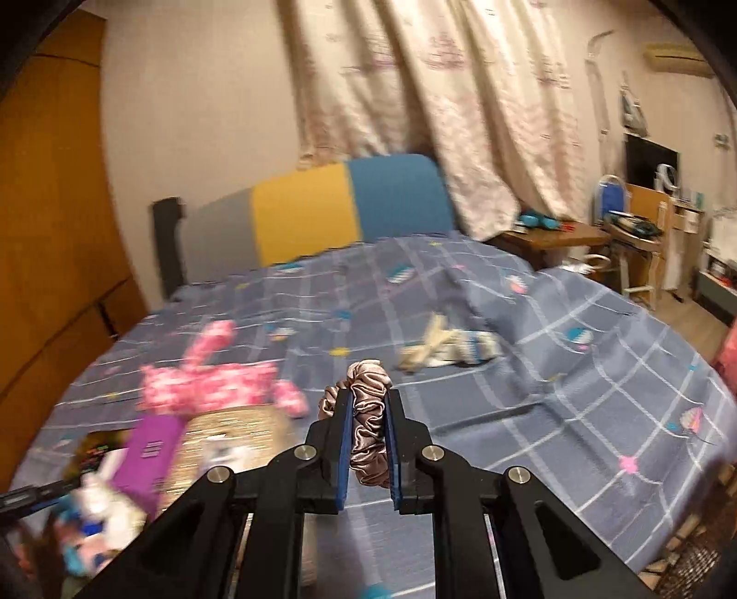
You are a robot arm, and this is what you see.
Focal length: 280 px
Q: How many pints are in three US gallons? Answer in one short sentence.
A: There are 24 US pints in three US gallons.
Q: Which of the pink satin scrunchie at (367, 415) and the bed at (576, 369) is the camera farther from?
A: bed
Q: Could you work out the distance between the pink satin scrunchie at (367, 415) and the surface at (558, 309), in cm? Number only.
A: 52.2
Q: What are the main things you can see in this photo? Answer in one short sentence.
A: There is a bed with a checked cover, a scrunchie, a purple box, a pink patterned fabric item, curtains, and a small wooden table.
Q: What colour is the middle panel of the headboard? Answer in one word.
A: Yellow
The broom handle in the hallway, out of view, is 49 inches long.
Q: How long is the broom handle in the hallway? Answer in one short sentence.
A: The broom handle is 49 inches long.
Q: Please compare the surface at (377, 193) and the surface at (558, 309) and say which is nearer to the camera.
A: surface at (558, 309)
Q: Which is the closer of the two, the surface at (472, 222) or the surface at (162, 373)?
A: surface at (162, 373)
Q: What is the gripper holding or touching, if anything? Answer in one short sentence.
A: The gripper is holding a shiny pinkish satin scrunchie between its jaws.
